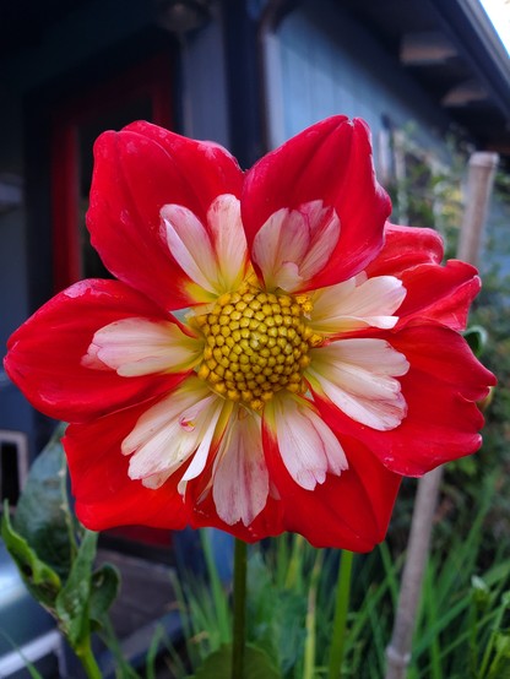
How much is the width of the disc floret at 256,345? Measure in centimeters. 2.6
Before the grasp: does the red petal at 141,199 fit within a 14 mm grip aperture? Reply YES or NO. NO
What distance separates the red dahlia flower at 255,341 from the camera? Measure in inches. 8.1
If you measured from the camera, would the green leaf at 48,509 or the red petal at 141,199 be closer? red petal
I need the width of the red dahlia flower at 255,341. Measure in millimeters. 95
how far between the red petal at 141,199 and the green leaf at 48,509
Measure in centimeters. 9.2
